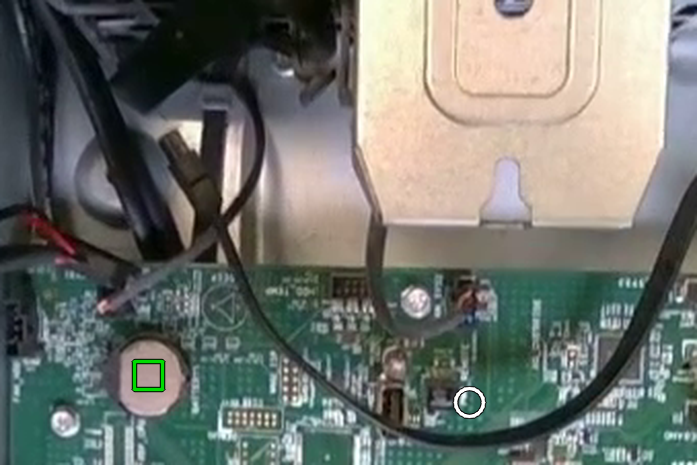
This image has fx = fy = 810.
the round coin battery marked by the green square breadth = 0.9 in
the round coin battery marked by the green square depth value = 8.5 in
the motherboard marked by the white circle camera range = 8.4 in
